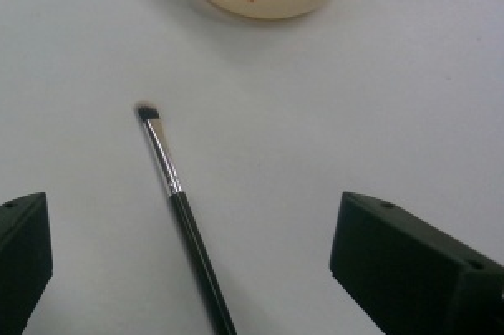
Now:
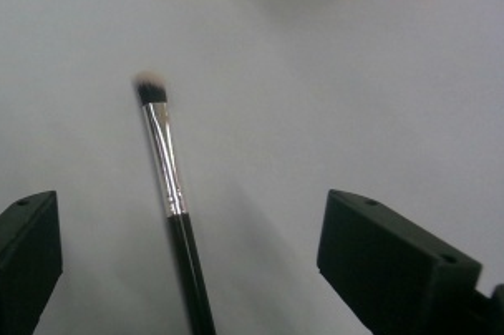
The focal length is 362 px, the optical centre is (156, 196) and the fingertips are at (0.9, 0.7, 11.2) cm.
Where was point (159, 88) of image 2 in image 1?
[154, 110]
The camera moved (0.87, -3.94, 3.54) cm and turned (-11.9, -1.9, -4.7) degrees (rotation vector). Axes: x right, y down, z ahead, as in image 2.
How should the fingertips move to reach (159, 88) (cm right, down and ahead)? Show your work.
In image 1: (154, 110)
Lens distortion: small
Corrected for the turn = (154, 110) rotated by (11.9, 1.9, 4.7) degrees = (177, 26)
Parallax in y = 26 - 88 = -62 px
Pixels from centre = 26 - 196 = -170 px
Depth = (focal length × move down - pixels from centre × move ahead) / parallax = (362 × (-3.94) - (-170) × 3.54) / (-62) = (-1426.28 - (-601.8)) / (-62) = -824.48 / (-62) = 13.3 cm
Right of the camera = (x - centre x) × depth / focal length = (159 - 156) × 13.3 / 362 = 0.1 cm
Down from the camera = (y - centre y) × depth / focal length = (88 - 196) × 13.3 / 362 = -4.0 cm
Offset = (right, down, depth) - fingertips = (0.1, -4.0, 13.3) - (0.9, 0.7, 11.2) = (-0.8, -4.7, 2.1) cm
If I closed now, would that point be between the fingertips? no
